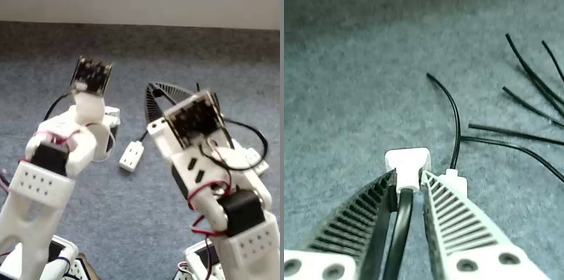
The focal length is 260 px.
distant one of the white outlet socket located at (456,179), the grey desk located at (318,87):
The grey desk.
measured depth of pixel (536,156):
26.8 centimeters.
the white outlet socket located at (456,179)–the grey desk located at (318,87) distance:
18.9 centimeters.
